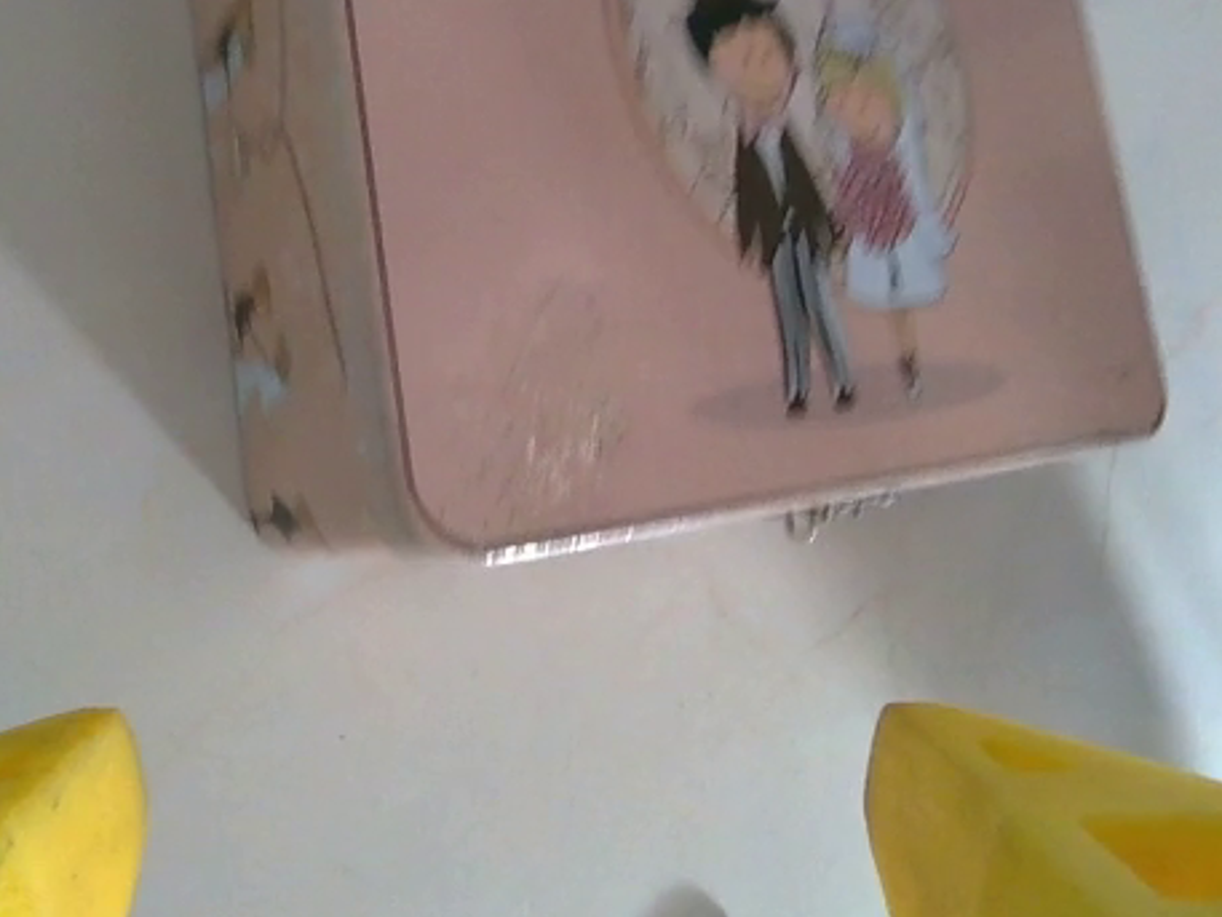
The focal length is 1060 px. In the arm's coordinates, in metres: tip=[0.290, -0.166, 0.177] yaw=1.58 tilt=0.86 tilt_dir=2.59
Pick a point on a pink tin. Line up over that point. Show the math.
Pink tin: at (664, 159)
Spot straight below the gripper: (125, 693)
Gap right in the image ≈ 0.080 m
Gap up in the image ≈ 0.104 m
Image right, in the arm's axes = (cos(yaw), sin(yaw)) = (cos(1.58), sin(1.58)) = (-0.009, 1.000)
Image up, in the arm's axes = (-sin(yaw), cos(yaw)) = (-1.000, -0.009)
Move = gap right × image right + gap up × image up = 0.080 × (-0.009, 1.000) + 0.104 × (-1.000, -0.009) = (-0.105, 0.079) m
Goal = tip + move = (0.290, -0.166) + (-0.105, 0.079) = (0.185, -0.087) m
Distance to move = √((-0.105)² + 0.079²) = 0.131 m
Lined up before the move (within 0.02 m)? 0.131 ≥ 0.02, so no
